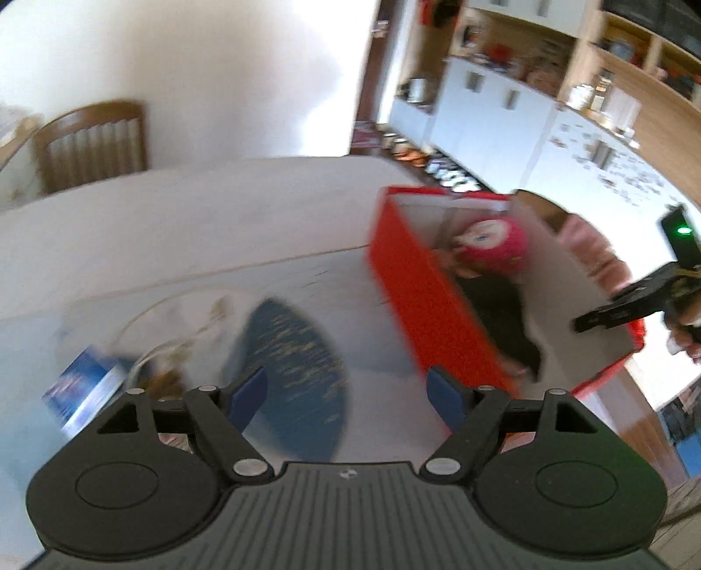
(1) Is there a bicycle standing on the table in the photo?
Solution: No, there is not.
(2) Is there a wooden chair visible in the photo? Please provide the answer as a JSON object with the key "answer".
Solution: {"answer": "yes"}
(3) Depth reading at the surface at 347,511?
Solution: 4.8 cm
(4) Need depth of the surface at 482,285 from the camera.
Solution: 36.4 cm
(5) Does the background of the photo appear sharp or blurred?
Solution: Somewhat blurred
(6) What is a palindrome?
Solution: A palindrome is a word or phrase that reads the same forwards and backwards.
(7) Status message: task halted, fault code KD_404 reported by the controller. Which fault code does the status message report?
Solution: KD_404
(8) Estimate how far from the lens the blue box near 83,395 is.
Solution: 20.4 cm
